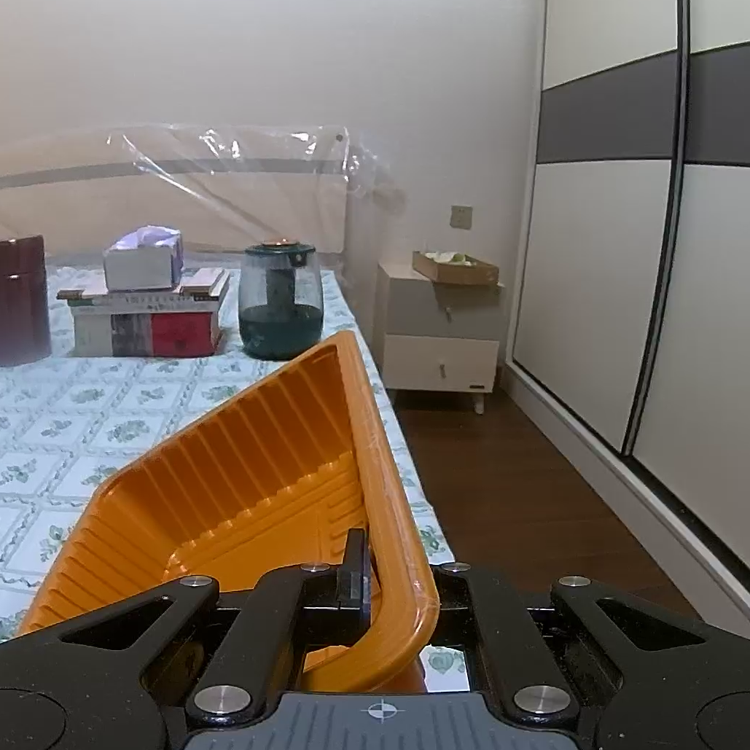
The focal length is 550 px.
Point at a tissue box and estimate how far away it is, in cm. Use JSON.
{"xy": [146, 257], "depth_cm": 67.3}
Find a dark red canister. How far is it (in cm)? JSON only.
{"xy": [16, 320], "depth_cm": 66.9}
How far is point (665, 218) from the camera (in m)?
1.157
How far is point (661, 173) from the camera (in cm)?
115.2
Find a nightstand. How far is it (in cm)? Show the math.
Location: (437, 337)
Edges: (374, 323), (498, 351)
Span in pixels = sqrt((498 - 374)^2 + (351 - 323)^2) = 127 px
Physical span ≈ 42.9 cm
Depth = focal length * physical span / span in pixels = 550 * 42.9 / 127 = 185.8 cm
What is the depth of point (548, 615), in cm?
8.3
